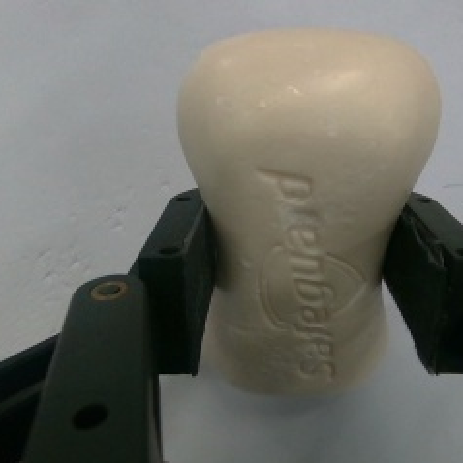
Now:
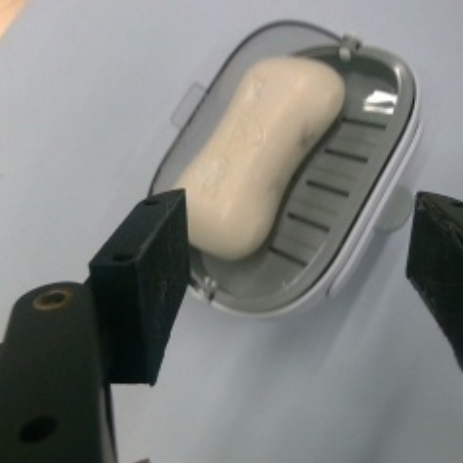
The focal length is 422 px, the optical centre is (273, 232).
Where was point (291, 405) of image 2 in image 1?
out of view
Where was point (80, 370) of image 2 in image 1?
on the gripper
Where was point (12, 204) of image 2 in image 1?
out of view
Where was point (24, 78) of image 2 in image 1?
out of view
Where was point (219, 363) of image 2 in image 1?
out of view
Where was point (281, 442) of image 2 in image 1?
out of view
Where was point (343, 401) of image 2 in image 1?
out of view
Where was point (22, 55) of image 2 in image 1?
out of view
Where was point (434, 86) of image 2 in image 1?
out of view
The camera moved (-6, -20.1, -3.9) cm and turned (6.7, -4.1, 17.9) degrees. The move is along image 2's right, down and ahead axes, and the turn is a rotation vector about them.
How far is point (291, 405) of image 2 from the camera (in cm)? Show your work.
In image 1: out of view, so can't triangulate
Depth by eye ≈ 20.2 cm
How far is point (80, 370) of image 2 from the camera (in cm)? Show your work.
In image 1: it moves with the camera, so can't triangulate
Depth by eye ≈ 5.7 cm
